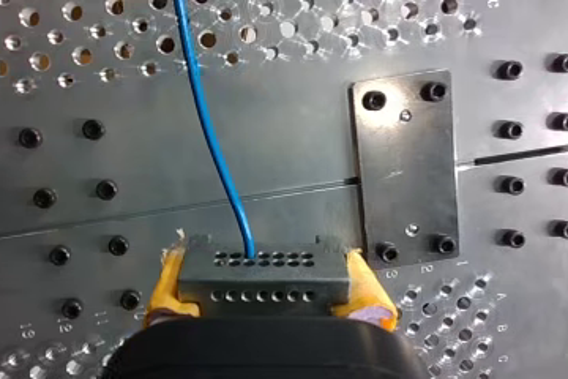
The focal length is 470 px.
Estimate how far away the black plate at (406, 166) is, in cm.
24.8
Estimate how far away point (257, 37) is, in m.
0.231
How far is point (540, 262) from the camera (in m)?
0.270
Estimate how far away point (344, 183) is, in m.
0.251
